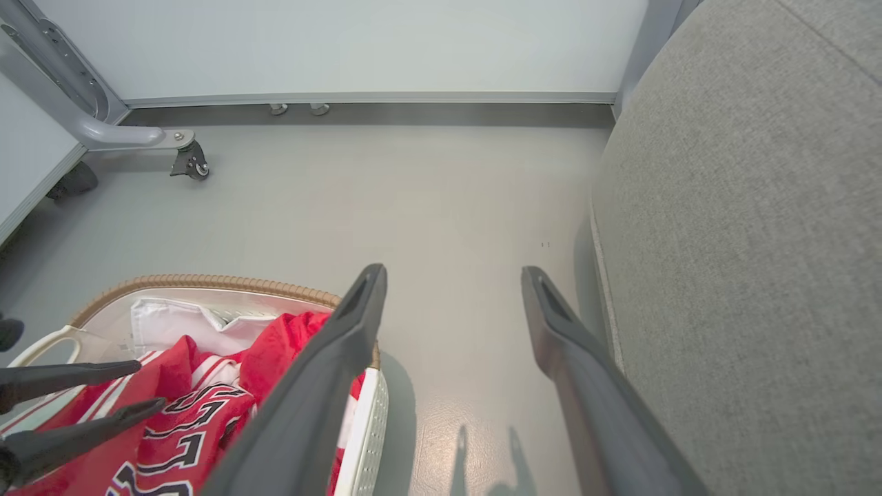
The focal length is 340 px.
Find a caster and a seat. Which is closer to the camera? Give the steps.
Caster: pixel (183, 155), depth: about 56.4 cm
Seat: pixel (745, 206), depth: about 15.4 cm
Depths: 15.4 < 56.4
Closer to the camera: seat
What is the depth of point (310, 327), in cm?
28.4
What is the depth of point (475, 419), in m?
0.36
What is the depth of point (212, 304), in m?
0.33
